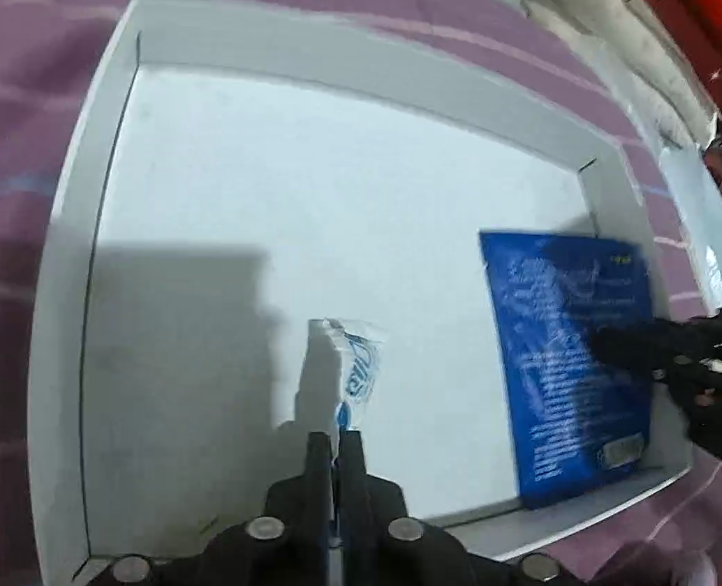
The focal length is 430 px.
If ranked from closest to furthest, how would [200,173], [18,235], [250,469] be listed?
1. [18,235]
2. [250,469]
3. [200,173]

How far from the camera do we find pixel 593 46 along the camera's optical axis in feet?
1.36

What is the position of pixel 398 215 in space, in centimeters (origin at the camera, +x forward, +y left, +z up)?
(18.0, -1.6, 3.3)

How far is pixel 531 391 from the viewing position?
178 mm

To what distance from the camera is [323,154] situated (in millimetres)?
176

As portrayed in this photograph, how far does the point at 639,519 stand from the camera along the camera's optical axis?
0.571 ft

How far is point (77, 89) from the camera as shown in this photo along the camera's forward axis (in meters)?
0.12

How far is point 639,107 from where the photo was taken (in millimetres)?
380

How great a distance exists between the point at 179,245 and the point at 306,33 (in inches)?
4.50

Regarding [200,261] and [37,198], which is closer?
[37,198]

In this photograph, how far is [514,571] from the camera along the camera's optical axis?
6.4cm

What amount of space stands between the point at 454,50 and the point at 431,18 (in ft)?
0.09

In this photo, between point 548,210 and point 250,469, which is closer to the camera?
point 250,469

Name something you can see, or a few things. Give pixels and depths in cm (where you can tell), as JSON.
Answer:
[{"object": "shallow white box", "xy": [83, 268]}, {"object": "pouch", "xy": [558, 338], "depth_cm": 19.2}]

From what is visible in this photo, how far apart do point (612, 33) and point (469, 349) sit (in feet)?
2.24

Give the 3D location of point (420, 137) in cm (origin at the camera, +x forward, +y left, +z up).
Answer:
(20.4, -3.0, 7.8)

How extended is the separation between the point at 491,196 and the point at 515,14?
20.6cm

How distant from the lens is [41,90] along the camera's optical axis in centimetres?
11.0
